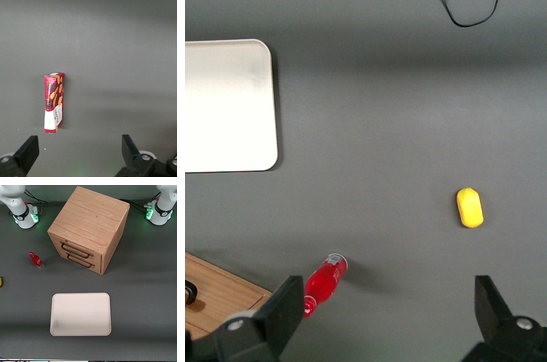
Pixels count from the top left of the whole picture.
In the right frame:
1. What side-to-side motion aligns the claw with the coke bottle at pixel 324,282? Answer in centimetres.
13.5 cm left, roughly.
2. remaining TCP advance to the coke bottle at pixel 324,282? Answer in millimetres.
The coke bottle at pixel 324,282 is 340 mm ahead.
